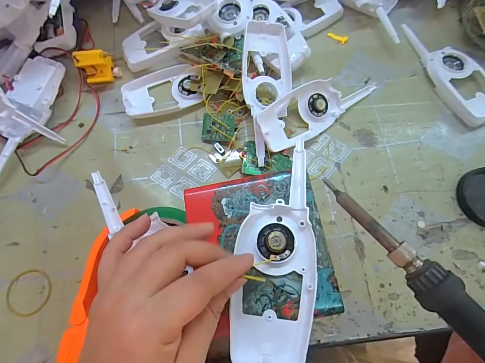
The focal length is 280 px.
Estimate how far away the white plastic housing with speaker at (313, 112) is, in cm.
33.6
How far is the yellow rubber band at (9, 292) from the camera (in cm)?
30.2
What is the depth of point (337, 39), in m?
0.378
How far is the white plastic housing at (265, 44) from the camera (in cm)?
33.4
